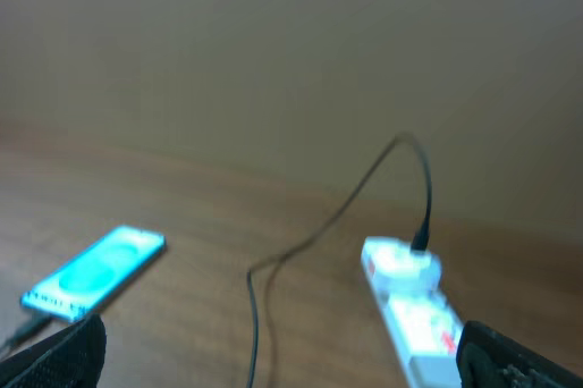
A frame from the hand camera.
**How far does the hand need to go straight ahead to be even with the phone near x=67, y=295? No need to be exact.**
200 millimeters

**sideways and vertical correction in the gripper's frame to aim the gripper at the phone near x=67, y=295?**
left 202 millimeters, down 148 millimeters

